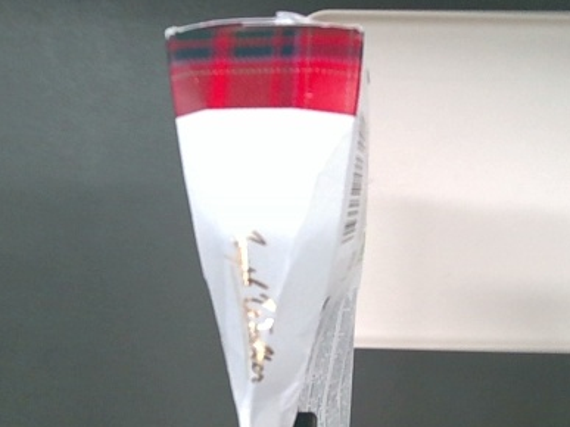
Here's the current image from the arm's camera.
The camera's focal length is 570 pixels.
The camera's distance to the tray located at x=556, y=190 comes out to 448 mm.
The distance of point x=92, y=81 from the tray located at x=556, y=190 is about 382 mm.
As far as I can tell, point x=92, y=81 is 475 mm from the camera.
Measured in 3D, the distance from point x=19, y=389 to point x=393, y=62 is 420 mm.
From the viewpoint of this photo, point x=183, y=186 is 476 mm away.
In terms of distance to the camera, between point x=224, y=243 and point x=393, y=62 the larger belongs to point x=393, y=62.
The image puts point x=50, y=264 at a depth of 490 mm.
